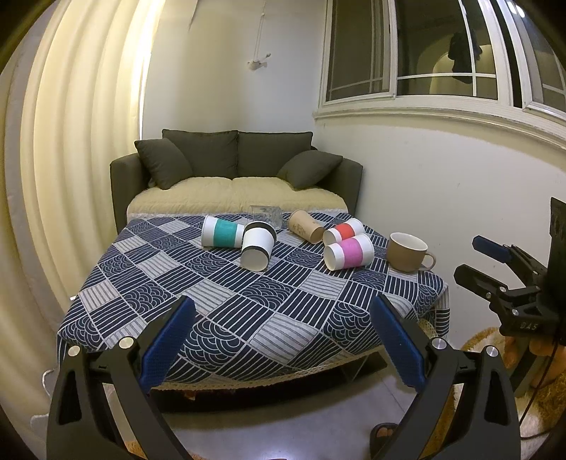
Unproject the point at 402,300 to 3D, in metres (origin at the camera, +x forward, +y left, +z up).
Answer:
(0.366, -0.227, -0.123)

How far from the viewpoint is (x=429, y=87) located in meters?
0.64

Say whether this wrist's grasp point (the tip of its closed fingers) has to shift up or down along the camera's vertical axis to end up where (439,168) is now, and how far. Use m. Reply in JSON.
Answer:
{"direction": "up", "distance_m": 0.305}

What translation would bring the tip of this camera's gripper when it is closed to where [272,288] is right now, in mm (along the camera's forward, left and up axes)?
(251, 21, -56)

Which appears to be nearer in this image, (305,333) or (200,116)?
(305,333)

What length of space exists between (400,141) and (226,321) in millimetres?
1014

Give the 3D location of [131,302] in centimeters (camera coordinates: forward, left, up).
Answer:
(28.9, 25.6, -11.0)

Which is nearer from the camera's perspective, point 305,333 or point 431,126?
point 305,333

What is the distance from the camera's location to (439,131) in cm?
63.1

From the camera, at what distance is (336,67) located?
1.22 meters

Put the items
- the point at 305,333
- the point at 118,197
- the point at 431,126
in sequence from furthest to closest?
the point at 118,197 > the point at 431,126 > the point at 305,333

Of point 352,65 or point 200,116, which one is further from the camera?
point 200,116

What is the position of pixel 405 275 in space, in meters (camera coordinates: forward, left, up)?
(0.450, -0.282, -0.089)

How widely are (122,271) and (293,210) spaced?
2.746 feet

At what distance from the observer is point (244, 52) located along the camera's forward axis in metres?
1.20

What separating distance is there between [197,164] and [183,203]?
0.51m

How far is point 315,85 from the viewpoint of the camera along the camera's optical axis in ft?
4.78

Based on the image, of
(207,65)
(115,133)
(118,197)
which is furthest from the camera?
(207,65)

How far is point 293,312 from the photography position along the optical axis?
331 millimetres

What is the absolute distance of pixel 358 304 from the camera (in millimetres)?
347

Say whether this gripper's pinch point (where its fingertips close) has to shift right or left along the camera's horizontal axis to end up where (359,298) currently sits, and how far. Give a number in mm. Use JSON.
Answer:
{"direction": "right", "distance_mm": 135}

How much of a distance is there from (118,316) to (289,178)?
1.13 metres

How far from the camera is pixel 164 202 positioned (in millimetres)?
892

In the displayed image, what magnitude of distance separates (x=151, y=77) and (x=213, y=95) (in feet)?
1.85

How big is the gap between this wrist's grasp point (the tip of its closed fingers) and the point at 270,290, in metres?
0.25

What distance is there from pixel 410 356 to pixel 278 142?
1538 mm

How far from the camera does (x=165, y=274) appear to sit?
38.0cm
